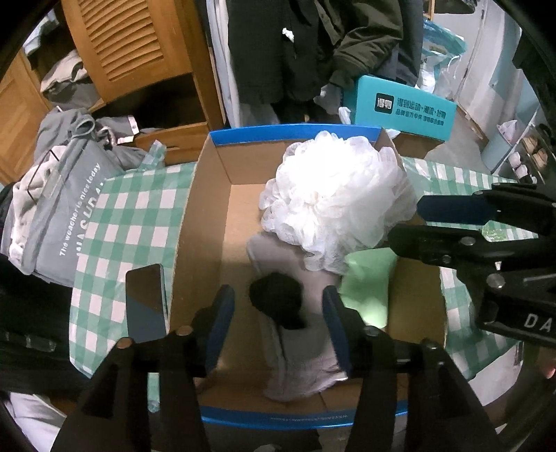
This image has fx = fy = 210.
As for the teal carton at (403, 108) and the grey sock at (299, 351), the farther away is the teal carton.
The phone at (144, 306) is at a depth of 258 mm.
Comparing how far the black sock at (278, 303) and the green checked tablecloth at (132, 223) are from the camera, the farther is the green checked tablecloth.
